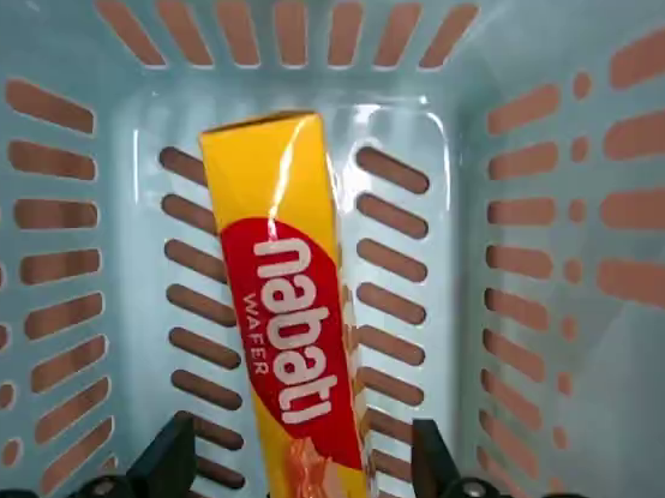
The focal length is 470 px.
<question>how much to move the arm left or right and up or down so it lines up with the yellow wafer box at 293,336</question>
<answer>Just 0.002 m to the left and 0.038 m up.</answer>
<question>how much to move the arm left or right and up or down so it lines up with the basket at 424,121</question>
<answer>Just 0.052 m to the right and 0.118 m up.</answer>
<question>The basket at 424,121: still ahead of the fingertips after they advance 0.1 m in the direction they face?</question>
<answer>No.</answer>
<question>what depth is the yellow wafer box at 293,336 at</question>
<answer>I'd estimate 0.134 m.</answer>
